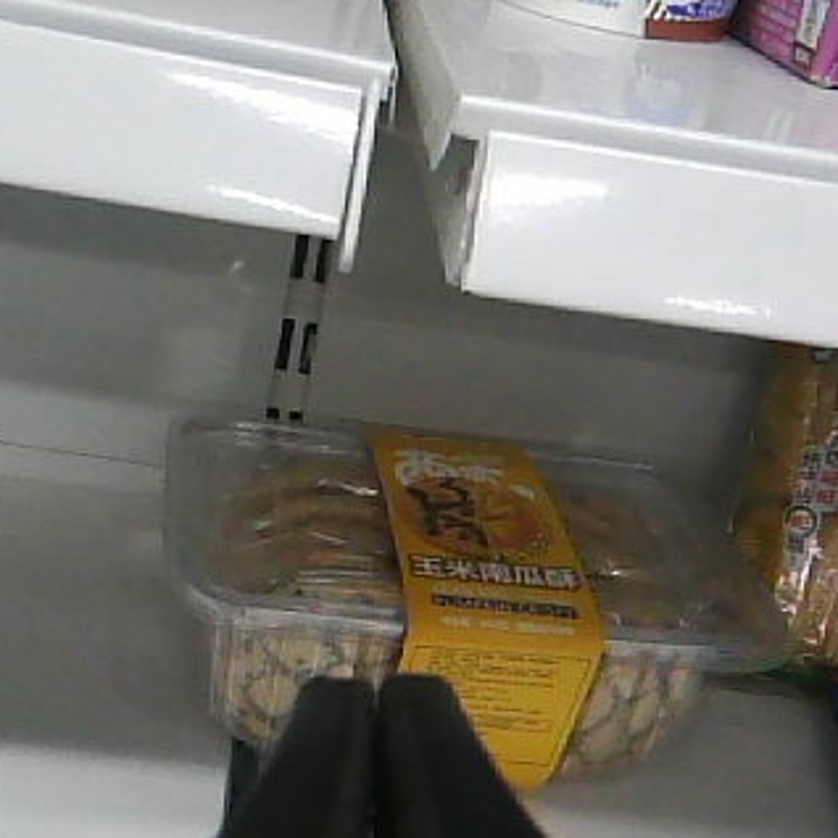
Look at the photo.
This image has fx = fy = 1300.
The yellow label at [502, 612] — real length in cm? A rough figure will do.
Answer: Approx. 15 centimetres
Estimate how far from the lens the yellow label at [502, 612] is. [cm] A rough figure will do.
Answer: Approx. 47 centimetres
